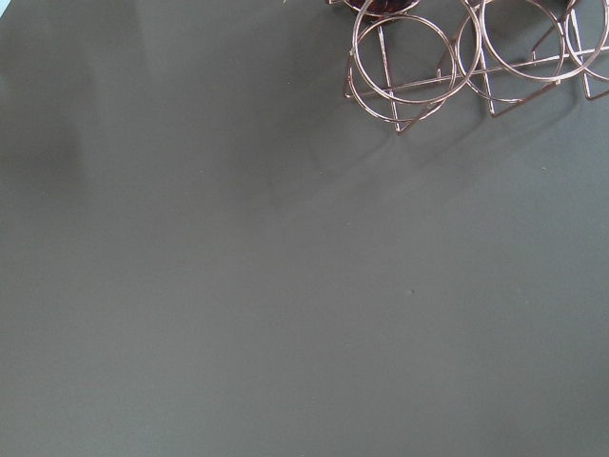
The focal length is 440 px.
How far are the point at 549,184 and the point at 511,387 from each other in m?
0.197

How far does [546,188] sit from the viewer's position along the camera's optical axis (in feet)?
1.362

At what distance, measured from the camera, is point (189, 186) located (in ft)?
1.404

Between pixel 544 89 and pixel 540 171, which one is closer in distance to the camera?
pixel 544 89

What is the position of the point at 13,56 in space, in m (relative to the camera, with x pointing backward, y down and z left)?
(-0.430, -0.171, 0.285)

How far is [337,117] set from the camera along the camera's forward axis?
16.56 inches

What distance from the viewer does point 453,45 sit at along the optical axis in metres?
0.365

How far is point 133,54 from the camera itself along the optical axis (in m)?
0.426

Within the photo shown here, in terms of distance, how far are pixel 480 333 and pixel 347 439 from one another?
16.4cm

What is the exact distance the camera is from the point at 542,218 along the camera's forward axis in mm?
416

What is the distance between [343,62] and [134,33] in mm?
202

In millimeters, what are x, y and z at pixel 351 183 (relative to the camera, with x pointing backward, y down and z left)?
(-422, -46, -44)

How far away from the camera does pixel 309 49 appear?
41.9 centimetres

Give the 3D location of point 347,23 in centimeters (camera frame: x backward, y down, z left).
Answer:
(-41.7, -19.6, -4.0)

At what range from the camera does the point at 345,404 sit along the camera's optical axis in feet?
1.409

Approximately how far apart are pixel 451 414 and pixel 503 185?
0.225m

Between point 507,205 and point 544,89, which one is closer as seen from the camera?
point 544,89

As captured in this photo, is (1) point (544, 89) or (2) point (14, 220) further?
(2) point (14, 220)

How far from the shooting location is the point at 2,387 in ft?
1.451

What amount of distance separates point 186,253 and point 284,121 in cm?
15.8

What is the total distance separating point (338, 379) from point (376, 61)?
30.5 centimetres
